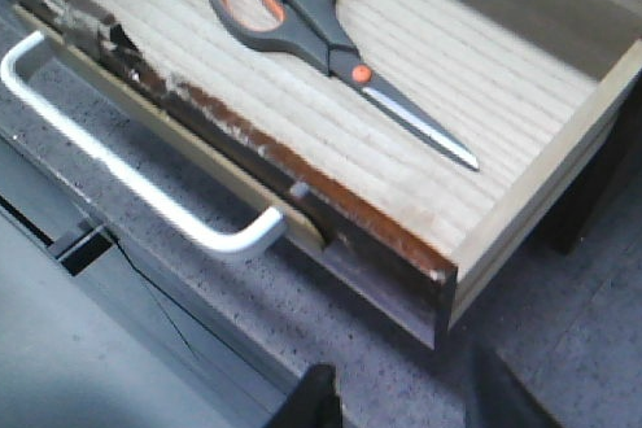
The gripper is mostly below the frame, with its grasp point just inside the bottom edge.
Still short of the white handle @ (23, 60) after the jaws advance 100 millimetres straight ahead? (yes/no)
=> Yes
How big a vertical shift, in the gripper frame, aims the gripper at the drawer @ (519, 47), in millimeters? Leave out the unit. Positive means down.
=> -44
Advance the TCP 400 millimetres along its approach direction: would it remain short of the drawer @ (519, 47)? (yes/no)
=> No
How far must the arm move sideways so the gripper is aligned with the white handle @ (23, 60), in millimeters? Leave out the unit. Use signs: + is left.
=> 178
